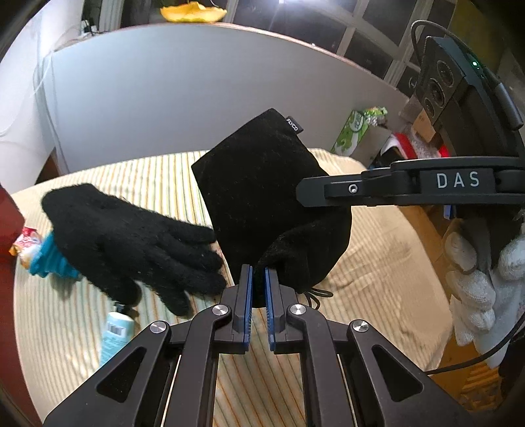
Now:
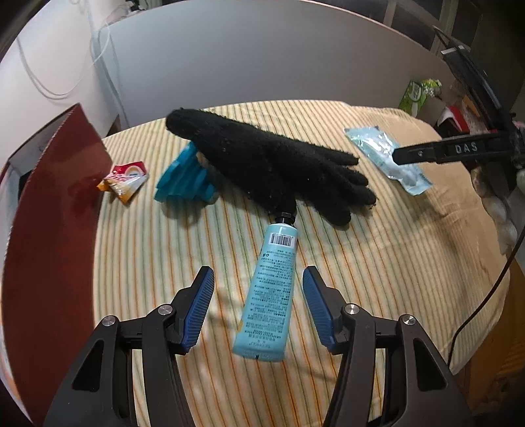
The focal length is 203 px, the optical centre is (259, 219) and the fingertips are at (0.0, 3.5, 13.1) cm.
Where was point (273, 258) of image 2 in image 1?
[109, 343]
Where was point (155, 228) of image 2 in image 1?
[46, 296]
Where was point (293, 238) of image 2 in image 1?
[124, 329]
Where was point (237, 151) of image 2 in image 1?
[76, 247]
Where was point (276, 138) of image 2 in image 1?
[112, 229]
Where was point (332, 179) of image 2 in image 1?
[162, 271]
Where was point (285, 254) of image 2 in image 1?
[117, 341]
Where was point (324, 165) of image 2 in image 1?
[151, 257]
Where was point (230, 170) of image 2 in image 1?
[74, 264]
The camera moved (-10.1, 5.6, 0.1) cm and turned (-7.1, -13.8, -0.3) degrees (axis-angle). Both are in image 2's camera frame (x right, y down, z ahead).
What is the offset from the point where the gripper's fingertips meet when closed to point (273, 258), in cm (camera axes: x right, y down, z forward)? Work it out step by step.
In image 1: (109, 343)
Lens distortion: too large to triangulate
Depth by eye ≈ 14.2 cm
Right of the camera = (x − centre x) × depth ÷ focal length = (273 − 259) × 14.2 ÷ 203 = 1.0 cm
Down from the camera = (y − centre y) × depth ÷ focal length = (258 − 219) × 14.2 ÷ 203 = 2.7 cm
From the fingertips = (right, down, depth) − fingertips = (1.0, 2.7, 14.2) − (0.0, 3.5, 13.1) = (1.0, -0.8, 1.1) cm
If I closed now, would that point be between the fingertips? maybe
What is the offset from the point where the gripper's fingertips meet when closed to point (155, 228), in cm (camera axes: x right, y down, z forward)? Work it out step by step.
In image 1: (46, 296)
Lens distortion: too large to triangulate
Depth by eye ≈ 16.9 cm
Right of the camera ≈ -9.6 cm
Down from the camera ≈ 0.9 cm
From the fingertips = (right, down, depth) − fingertips = (-9.6, 0.9, 16.9) − (0.0, 3.5, 13.1) = (-9.6, -2.6, 3.8) cm
If I closed now, would that point be between the fingertips? no
